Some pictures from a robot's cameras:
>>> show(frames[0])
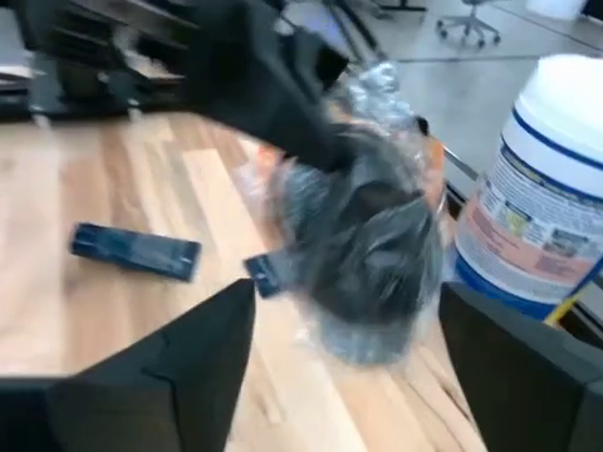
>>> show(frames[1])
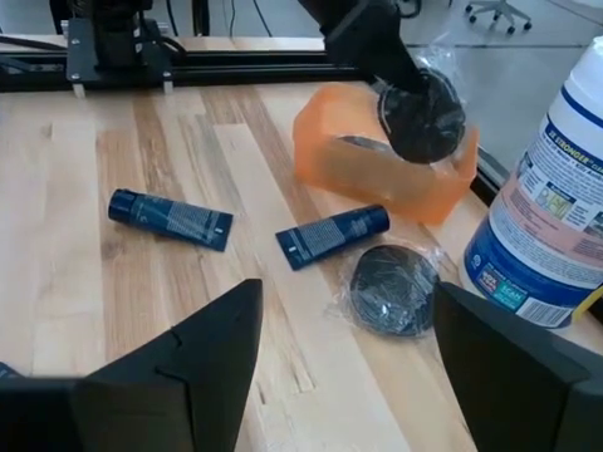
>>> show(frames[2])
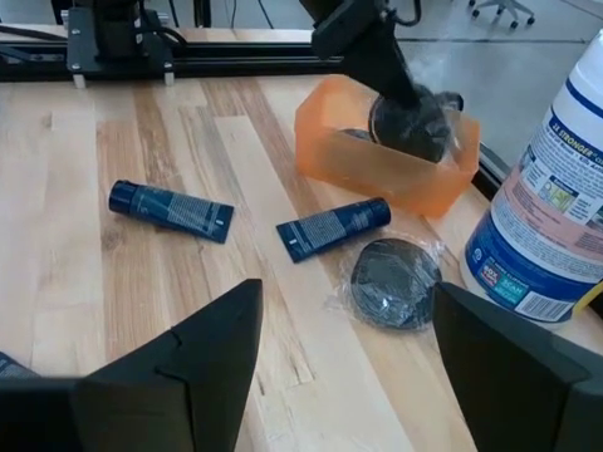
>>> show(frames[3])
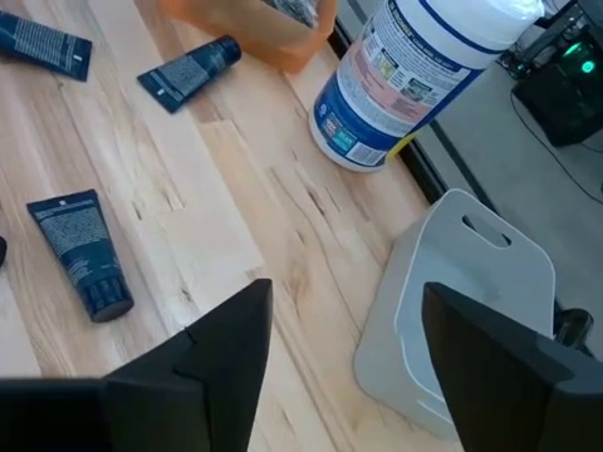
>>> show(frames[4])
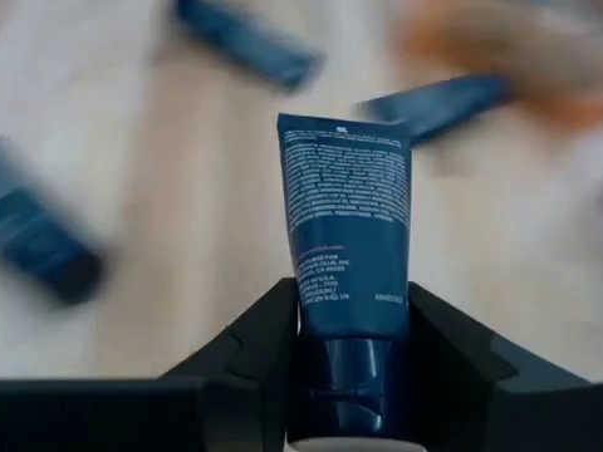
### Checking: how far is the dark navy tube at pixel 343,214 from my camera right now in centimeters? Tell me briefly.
Around 8.8 centimetres.

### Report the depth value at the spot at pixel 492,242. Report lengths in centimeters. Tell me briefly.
Roughly 23.6 centimetres from the viewpoint.

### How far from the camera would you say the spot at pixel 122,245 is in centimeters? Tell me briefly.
It's 19.1 centimetres away.

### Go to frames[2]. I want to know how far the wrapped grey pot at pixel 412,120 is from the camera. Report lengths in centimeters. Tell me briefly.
I'd say 36.8 centimetres.

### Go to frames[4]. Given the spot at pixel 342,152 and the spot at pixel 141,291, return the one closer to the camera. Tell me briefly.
The spot at pixel 342,152 sits closer.

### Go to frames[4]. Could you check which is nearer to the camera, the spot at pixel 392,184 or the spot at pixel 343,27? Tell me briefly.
Going with the spot at pixel 392,184.

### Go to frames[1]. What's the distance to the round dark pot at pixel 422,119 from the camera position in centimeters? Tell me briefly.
Approximately 37.4 centimetres.

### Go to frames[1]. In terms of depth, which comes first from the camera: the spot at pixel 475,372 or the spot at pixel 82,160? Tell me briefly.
The nearer one is the spot at pixel 475,372.

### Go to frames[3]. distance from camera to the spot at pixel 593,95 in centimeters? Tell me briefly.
I'd estimate 234.6 centimetres.

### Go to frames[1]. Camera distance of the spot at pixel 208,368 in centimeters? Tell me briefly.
The camera is 6.8 centimetres from the spot at pixel 208,368.

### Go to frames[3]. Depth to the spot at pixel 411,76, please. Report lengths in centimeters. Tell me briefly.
About 33.5 centimetres.

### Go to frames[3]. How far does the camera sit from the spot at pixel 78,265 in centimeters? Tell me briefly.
Around 27.3 centimetres.

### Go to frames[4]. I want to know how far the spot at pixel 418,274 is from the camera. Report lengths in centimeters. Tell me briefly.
Estimated at 21.4 centimetres.

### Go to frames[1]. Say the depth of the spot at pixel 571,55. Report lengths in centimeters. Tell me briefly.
Depth: 391.8 centimetres.

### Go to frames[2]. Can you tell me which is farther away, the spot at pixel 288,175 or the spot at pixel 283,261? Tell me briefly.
Farther: the spot at pixel 288,175

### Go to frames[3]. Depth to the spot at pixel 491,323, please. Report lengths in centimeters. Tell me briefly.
About 7.8 centimetres from the camera.

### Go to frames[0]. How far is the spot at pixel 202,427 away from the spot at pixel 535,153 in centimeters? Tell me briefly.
Roughly 25.2 centimetres.

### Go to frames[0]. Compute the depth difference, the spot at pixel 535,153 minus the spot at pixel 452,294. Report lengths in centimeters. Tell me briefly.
by 15.0 centimetres

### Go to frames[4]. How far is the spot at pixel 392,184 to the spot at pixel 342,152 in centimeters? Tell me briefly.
It comes to 1.3 centimetres.

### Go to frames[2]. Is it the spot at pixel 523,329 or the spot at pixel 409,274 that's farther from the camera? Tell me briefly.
The spot at pixel 409,274 lies farther out.

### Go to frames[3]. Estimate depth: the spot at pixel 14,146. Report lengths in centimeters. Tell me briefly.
Looks like 31.1 centimetres.

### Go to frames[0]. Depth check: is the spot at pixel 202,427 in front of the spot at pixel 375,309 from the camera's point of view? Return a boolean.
true

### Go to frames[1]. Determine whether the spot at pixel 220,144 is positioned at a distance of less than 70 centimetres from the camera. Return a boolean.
true

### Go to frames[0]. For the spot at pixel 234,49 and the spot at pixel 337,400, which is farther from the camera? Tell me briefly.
Looks like the spot at pixel 337,400.

